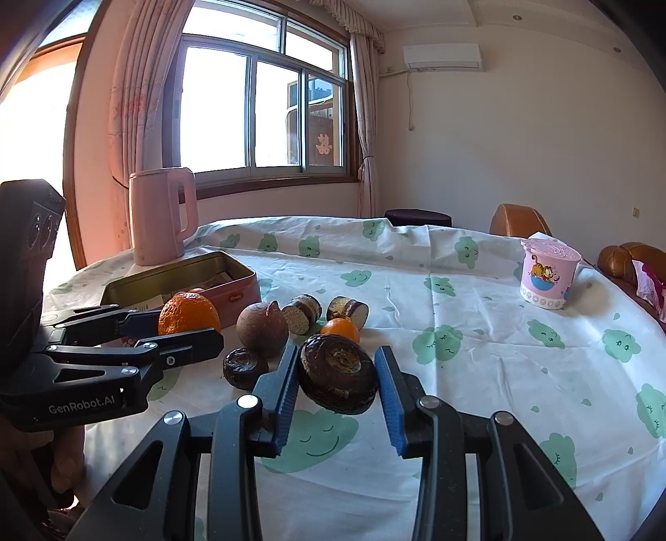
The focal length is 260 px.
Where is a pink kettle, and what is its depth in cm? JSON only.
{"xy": [158, 233], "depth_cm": 46.0}
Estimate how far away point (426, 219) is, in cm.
190.6
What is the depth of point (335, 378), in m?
0.101
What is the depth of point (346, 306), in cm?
24.8
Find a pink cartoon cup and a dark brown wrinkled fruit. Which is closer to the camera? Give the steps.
Pink cartoon cup: at (549, 267), depth: about 26.0 cm
Dark brown wrinkled fruit: at (336, 373), depth: about 10.3 cm
Comparison: 10.3 < 26.0
Closer to the camera: dark brown wrinkled fruit
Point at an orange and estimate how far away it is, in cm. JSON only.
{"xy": [188, 311], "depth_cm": 13.8}
